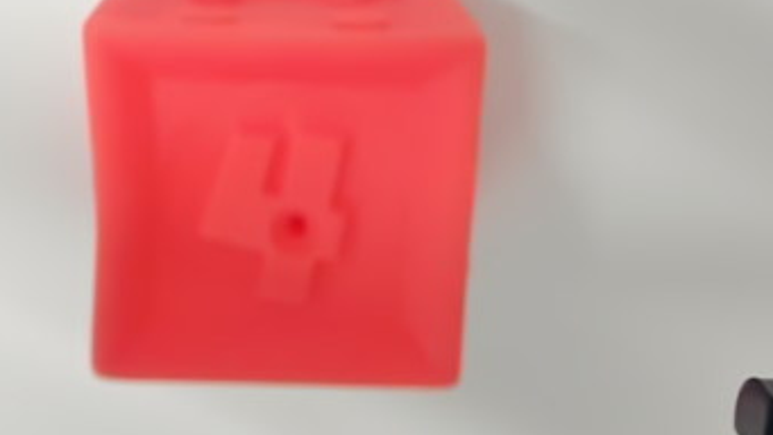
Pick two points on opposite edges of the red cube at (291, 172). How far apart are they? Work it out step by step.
True size ~ 5.2 cm
Endpoints: (96, 167), (475, 177)
Apparent size = sqrt((475 - 96)**2 + (177 - 167)**2) = 379 px
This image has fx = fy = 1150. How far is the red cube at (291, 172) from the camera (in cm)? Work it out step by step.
Distance = focal length * true size / apparent size = 1150 * 5.2 / 379 = 15.8 cm
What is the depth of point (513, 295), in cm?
21.6
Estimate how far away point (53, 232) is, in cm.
21.2
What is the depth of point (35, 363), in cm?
22.0
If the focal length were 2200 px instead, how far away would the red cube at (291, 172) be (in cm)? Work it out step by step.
Distance = focal length * true size / apparent size = 2200 * 5.2 / 379 = 30.2 cm
